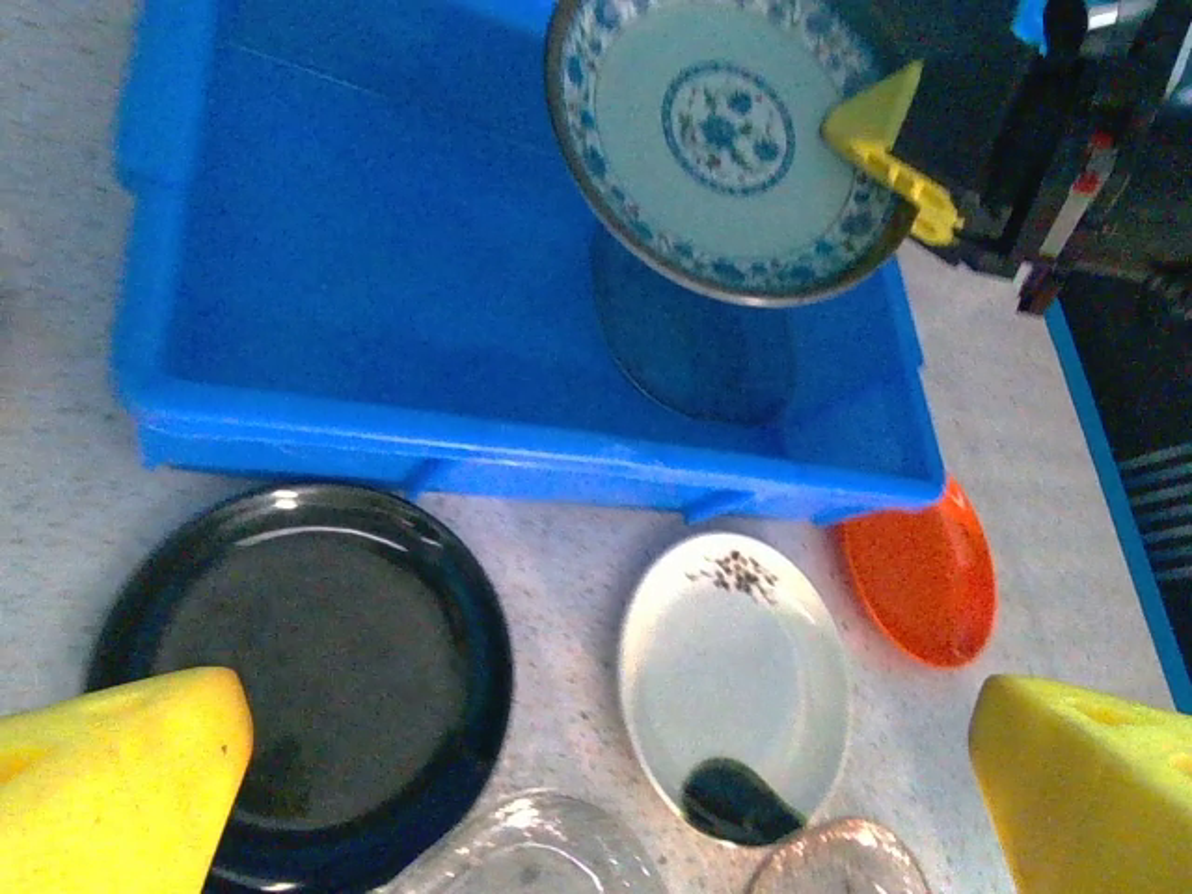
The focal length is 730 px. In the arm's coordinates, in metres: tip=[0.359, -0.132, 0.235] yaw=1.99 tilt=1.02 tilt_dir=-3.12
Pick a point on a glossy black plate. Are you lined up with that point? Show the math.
Glossy black plate: at (354, 615)
Where the gripper would land if lowered vertically: (286, 751)
Offset right in the image ≈ 0.016 m
Offset up in the image ≈ 0.052 m
Image right, in the arm's axes = (cos(yaw), sin(yaw)) = (cos(1.99), sin(1.99)) = (-0.407, 0.913)
Image up, in the arm's axes = (-sin(yaw), cos(yaw)) = (-0.913, -0.407)
Move = offset right × image right + offset up × image up = 0.016 × (-0.407, 0.913) + 0.052 × (-0.913, -0.407) = (-0.054, -0.007) m
New position = tip + move = (0.359, -0.132) + (-0.054, -0.007) = (0.305, -0.139) m
Length of the move = √((-0.054)² + (-0.007)²) = 0.054 m
Lined up (within 0.02 m)? 0.054 ≥ 0.02, so no
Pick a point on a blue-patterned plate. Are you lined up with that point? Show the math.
Blue-patterned plate: at (690, 103)
Where the gripper would land if lowered vertically: (286, 751)
Offset right in the image ≈ 0.079 m
Offset up in the image ≈ 0.229 m
Image right, in the arm's axes = (cos(yaw), sin(yaw)) = (cos(1.99), sin(1.99)) = (-0.407, 0.913)
Image up, in the arm's axes = (-sin(yaw), cos(yaw)) = (-0.913, -0.407)
Move = offset right × image right + offset up × image up = 0.079 × (-0.407, 0.913) + 0.229 × (-0.913, -0.407) = (-0.241, -0.021) m
New position = tip + move = (0.359, -0.132) + (-0.241, -0.021) = (0.118, -0.153) m
Length of the move = √((-0.241)² + (-0.021)²) = 0.242 m
Lined up (within 0.02 m)? 0.242 ≥ 0.02, so no
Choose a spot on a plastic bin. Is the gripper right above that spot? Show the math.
Plastic bin: at (358, 284)
Where the gripper would land if lowered vertically: (286, 751)
Offset right in the image ≈ -0.005 m (as if seen from straight overhead; perspective puts the point's pixel right of the landing spot)
Offset up in the image ≈ 0.203 m
Image right, in the arm's axes = (cos(yaw), sin(yaw)) = (cos(1.99), sin(1.99)) = (-0.407, 0.913)
Image up, in the arm's axes = (-sin(yaw), cos(yaw)) = (-0.913, -0.407)
Move = offset right × image right + offset up × image up = -0.005 × (-0.407, 0.913) + 0.203 × (-0.913, -0.407) = (-0.183, -0.087) m
New position = tip + move = (0.359, -0.132) + (-0.183, -0.087) = (0.176, -0.219) m
Length of the move = √((-0.183)² + (-0.087)²) = 0.203 m
Lined up (within 0.02 m)? 0.203 ≥ 0.02, so no
